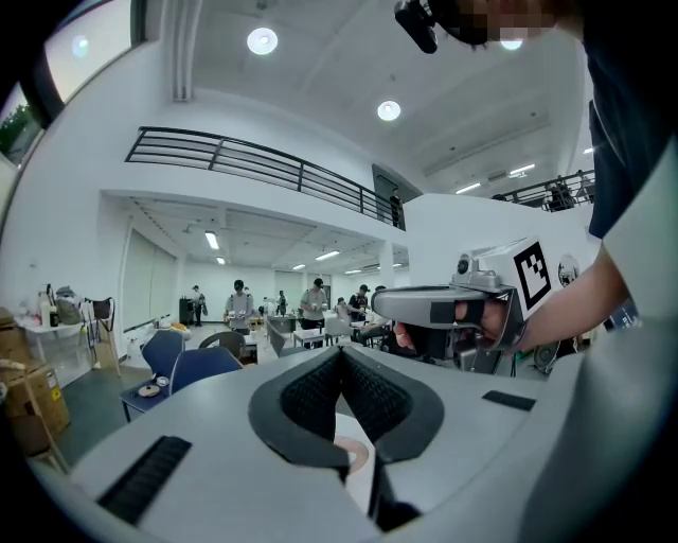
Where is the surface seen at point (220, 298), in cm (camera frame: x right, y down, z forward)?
(-581.1, 149.6, 674.7)

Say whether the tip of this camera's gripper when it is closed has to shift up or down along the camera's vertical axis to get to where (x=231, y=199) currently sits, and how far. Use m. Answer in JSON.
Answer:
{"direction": "up", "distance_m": 1.160}

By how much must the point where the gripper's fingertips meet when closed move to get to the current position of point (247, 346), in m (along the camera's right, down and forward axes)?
(-1.362, 1.104, 1.925)

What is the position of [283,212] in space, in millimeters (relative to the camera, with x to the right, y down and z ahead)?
(-993, -997, 2683)

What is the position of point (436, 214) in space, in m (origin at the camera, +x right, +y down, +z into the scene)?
(2.865, -1.565, 4.103)

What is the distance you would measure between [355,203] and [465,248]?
314.1 centimetres

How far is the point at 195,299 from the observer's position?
6020mm

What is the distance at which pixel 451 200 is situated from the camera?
3736 millimetres

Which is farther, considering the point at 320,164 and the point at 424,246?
the point at 424,246

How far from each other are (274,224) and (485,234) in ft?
16.938

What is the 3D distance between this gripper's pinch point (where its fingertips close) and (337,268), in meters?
7.741

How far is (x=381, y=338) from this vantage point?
2.716 meters

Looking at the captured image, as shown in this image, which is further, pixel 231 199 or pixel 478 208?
pixel 478 208

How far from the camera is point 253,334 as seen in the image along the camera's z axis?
2171 mm

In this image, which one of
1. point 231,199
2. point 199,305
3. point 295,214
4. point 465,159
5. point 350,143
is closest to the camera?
point 231,199

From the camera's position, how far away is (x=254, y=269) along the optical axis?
25.230 feet

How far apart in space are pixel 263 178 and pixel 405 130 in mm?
5314

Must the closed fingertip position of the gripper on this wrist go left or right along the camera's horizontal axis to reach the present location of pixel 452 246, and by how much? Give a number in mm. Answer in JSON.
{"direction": "right", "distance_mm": 3046}

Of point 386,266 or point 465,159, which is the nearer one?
point 386,266

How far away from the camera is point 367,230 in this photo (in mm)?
3844

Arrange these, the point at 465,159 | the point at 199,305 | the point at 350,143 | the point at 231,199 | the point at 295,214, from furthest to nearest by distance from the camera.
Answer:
the point at 199,305, the point at 465,159, the point at 350,143, the point at 295,214, the point at 231,199

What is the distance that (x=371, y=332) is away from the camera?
258.1 centimetres

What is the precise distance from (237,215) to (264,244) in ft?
6.535

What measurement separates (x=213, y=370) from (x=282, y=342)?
39.23 inches

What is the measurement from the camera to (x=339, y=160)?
162.12 inches

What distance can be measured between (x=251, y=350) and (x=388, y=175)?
329.99 inches

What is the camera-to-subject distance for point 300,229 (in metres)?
4.011
